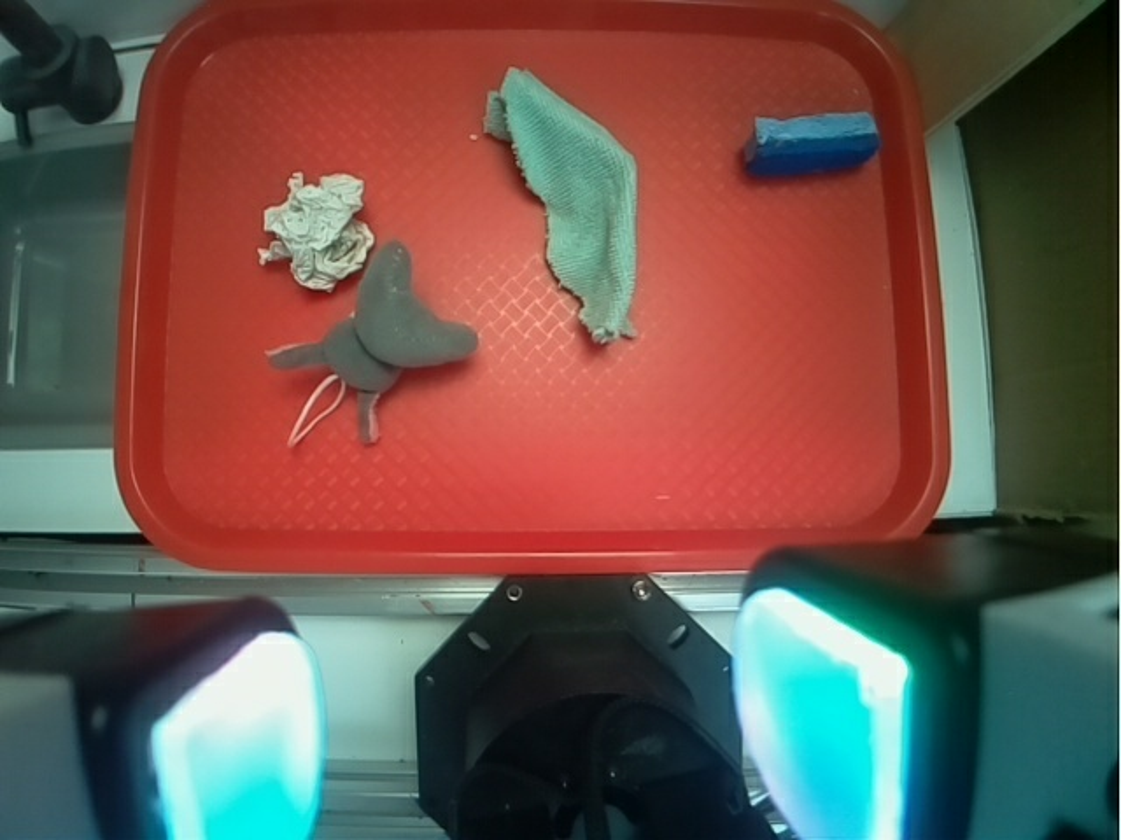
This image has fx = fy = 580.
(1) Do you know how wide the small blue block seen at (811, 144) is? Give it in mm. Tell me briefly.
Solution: 29 millimetres or so.
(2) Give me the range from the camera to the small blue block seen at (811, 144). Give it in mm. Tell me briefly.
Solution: Around 272 millimetres.
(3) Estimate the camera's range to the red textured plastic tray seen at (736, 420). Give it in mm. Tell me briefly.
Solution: It's about 286 millimetres away.
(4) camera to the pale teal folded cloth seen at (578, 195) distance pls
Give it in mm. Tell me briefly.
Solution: I'd say 272 millimetres.
